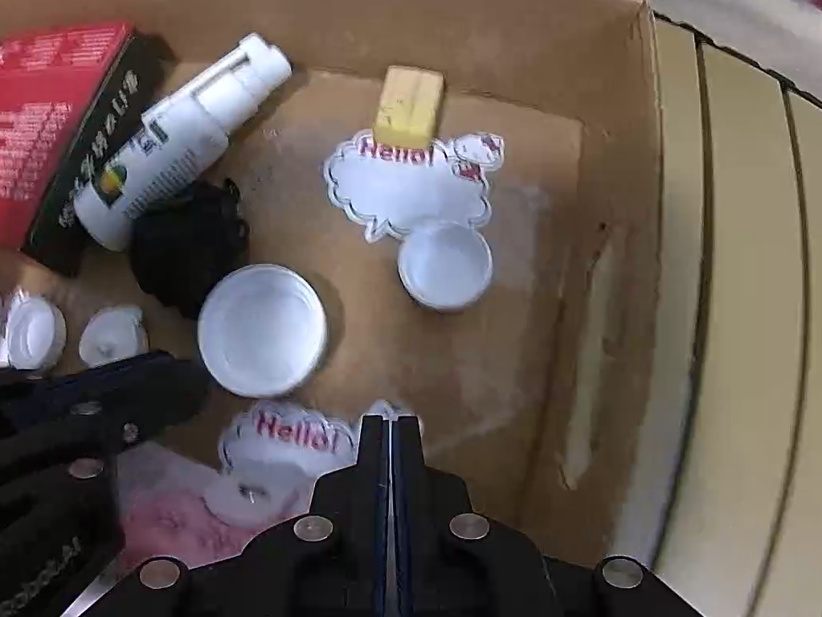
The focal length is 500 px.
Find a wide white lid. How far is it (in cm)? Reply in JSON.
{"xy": [260, 327], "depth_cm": 14.7}
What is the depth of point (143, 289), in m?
0.158
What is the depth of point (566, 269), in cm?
16.0
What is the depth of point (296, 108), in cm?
18.4
